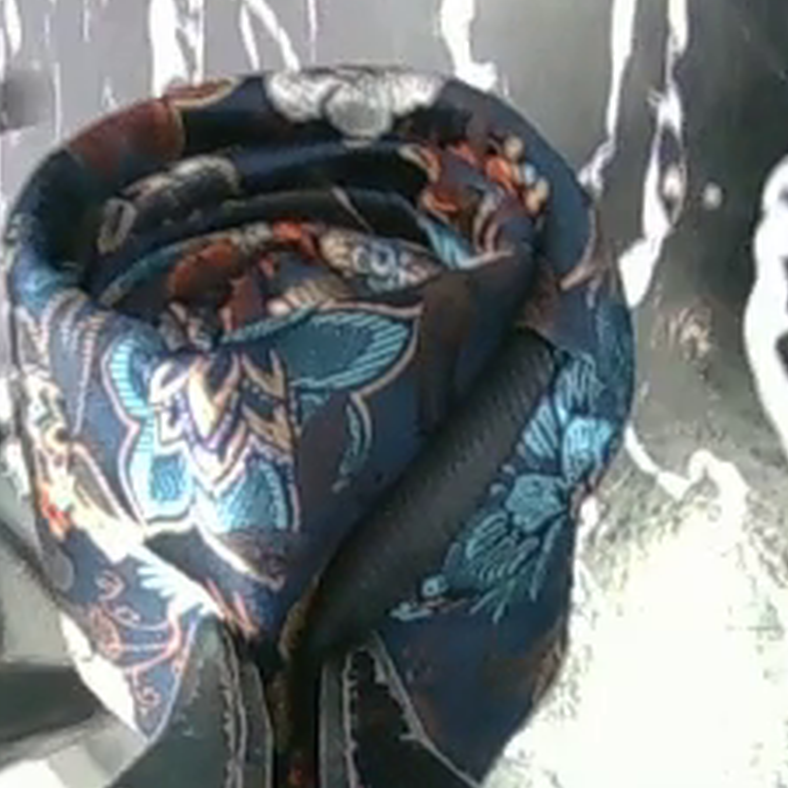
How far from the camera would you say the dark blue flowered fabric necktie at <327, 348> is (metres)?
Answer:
approximately 0.120 m
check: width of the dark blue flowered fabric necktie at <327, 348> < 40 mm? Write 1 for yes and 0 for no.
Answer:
0
